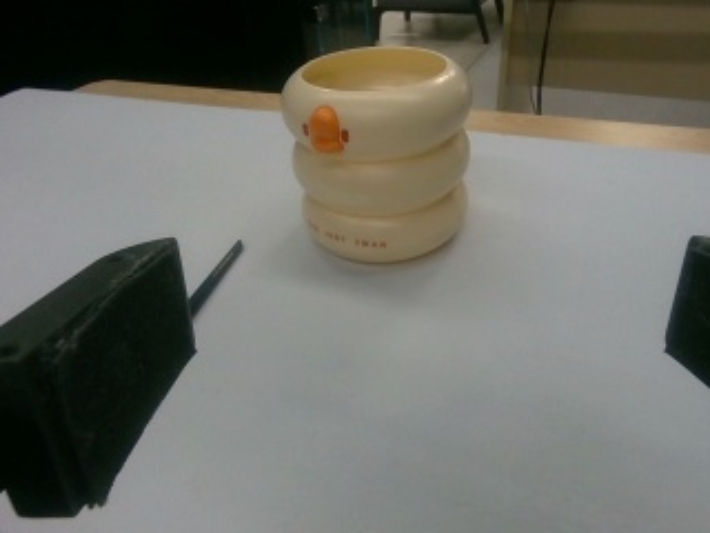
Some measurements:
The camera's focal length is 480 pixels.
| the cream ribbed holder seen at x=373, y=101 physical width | 96 millimetres |
